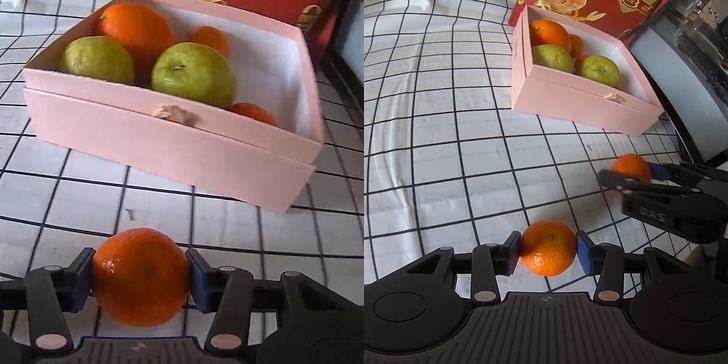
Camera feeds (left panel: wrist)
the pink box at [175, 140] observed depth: 0.181 meters
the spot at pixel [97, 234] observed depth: 0.182 meters
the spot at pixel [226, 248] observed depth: 0.187 meters
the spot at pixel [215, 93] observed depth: 0.195 meters
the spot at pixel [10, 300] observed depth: 0.076 meters
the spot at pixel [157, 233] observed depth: 0.123 meters
